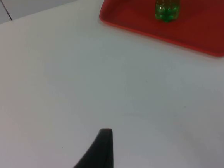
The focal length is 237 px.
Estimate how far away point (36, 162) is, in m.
0.415
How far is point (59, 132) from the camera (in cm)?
44.8
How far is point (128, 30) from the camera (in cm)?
61.5
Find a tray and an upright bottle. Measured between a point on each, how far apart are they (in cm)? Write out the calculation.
Tray: at (210, 36), depth ≈ 56.7 cm
Upright bottle: at (168, 2), depth ≈ 57.8 cm
Difference across the image ≈ 12.9 cm
Depth difference = 57.8 - 56.7 = 1.1 cm
Total distance = sqrt(difference across the image^2 + depth difference^2) = sqrt(12.9^2 + 1.1^2) = 12.9 cm
